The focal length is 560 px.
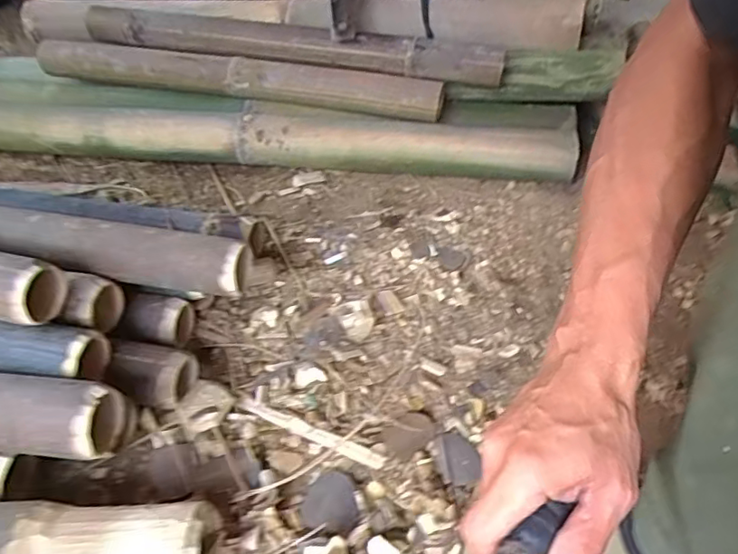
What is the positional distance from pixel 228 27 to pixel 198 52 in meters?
0.06

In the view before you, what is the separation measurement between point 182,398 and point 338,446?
0.515 feet

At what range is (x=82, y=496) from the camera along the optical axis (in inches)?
18.99

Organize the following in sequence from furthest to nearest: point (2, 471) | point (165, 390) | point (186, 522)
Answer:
1. point (165, 390)
2. point (2, 471)
3. point (186, 522)

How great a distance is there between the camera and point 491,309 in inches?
26.23

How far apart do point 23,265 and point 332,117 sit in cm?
49.9

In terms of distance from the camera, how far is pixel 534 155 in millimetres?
809

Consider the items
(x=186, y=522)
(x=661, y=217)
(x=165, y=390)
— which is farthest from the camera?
(x=165, y=390)

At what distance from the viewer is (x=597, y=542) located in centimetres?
27.5

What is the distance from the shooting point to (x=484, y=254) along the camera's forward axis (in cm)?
73.5

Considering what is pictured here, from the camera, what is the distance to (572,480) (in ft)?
0.92

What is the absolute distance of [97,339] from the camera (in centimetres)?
49.3

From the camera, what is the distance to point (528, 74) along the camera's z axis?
0.84 metres

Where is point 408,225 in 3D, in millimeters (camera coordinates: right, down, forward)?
(55, -72, 787)

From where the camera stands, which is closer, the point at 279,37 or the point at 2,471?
the point at 2,471

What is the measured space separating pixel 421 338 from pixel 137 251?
0.988ft

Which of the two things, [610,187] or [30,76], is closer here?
[610,187]

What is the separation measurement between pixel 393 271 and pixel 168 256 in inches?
10.96

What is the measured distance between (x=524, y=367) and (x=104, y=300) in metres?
0.43

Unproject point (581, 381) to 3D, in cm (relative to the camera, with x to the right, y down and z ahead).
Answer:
(11.6, 5.7, 30.5)

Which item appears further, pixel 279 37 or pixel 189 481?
pixel 279 37

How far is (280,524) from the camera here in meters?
0.45

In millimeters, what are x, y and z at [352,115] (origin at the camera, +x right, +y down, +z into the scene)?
(-25, -243, 848)
